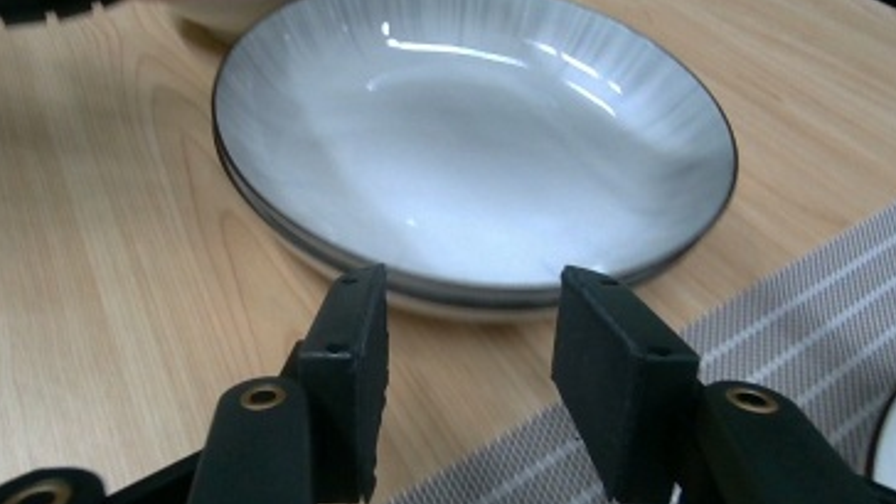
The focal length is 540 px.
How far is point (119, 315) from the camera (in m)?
0.165
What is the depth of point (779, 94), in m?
0.285
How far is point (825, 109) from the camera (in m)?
0.280
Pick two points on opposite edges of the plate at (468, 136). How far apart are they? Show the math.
Actual size: about 16.6 cm
Opposite edges: (220, 153), (734, 153)
Apparent size = 734 - 220 = 514 px
